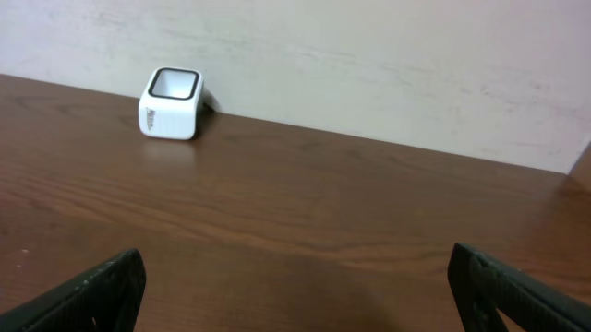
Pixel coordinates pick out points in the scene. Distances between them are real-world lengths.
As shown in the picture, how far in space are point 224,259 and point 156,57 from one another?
444mm

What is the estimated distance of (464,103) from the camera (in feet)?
1.844

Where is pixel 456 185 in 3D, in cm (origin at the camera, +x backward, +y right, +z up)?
(-49.8, 27.4, -3.5)

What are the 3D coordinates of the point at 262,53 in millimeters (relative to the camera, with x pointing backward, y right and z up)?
(-547, -55, 203)

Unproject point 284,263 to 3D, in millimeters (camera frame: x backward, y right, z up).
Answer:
(-305, -8, -101)

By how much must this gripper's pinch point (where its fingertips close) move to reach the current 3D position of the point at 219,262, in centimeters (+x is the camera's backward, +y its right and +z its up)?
(-20.0, -7.2, -6.2)

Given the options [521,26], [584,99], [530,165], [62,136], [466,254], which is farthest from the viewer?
[530,165]

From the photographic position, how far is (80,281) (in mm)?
72

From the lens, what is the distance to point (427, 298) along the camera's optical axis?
0.294m

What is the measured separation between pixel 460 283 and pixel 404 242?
28.8cm

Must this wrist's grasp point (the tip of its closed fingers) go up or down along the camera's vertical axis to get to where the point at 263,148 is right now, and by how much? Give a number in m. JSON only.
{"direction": "up", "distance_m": 0.063}

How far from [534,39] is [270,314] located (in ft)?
1.973

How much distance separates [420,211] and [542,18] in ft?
1.283

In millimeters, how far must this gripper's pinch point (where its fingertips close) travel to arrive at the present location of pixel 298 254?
231

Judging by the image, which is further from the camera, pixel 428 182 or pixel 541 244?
pixel 428 182

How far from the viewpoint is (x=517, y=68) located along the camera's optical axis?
0.527m

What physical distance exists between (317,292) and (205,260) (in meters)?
0.113

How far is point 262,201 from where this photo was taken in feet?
1.266

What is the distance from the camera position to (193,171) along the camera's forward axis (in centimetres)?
42.0

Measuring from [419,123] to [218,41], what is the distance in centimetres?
41.3

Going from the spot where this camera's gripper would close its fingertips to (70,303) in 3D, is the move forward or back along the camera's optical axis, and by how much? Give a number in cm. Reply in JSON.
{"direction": "back", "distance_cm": 3.0}

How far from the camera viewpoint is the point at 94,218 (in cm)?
31.9

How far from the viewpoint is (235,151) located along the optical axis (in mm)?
485

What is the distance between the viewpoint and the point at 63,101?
543 mm

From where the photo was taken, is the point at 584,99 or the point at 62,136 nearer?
the point at 62,136

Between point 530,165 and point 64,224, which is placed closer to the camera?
point 64,224

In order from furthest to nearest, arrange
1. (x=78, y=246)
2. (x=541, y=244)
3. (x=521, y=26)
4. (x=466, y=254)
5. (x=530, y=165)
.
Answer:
(x=530, y=165), (x=521, y=26), (x=541, y=244), (x=78, y=246), (x=466, y=254)
